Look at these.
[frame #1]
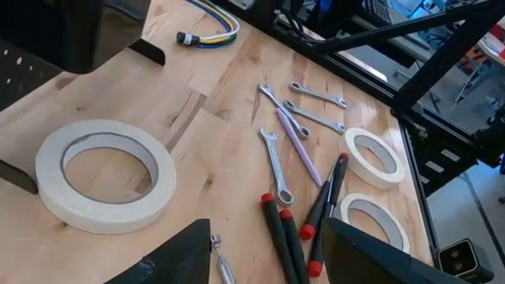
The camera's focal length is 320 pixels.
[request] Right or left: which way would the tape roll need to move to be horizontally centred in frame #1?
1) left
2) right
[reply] 2
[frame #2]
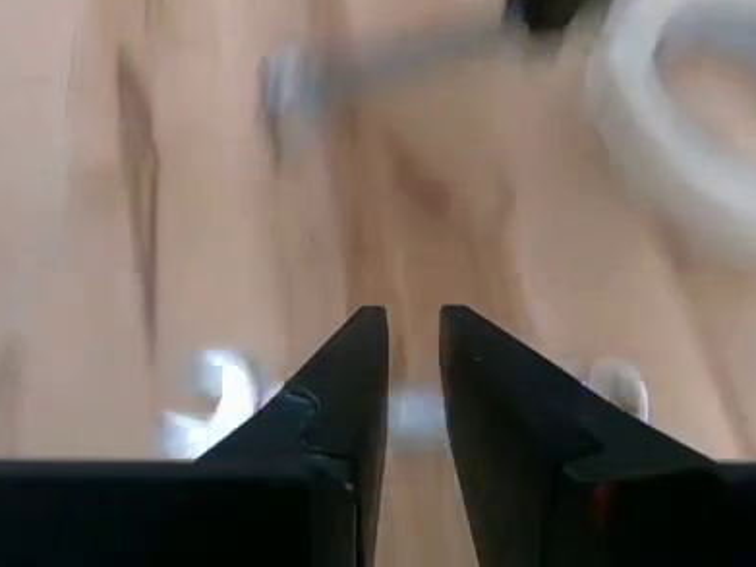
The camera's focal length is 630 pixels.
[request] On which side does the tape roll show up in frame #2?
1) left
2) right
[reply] 2
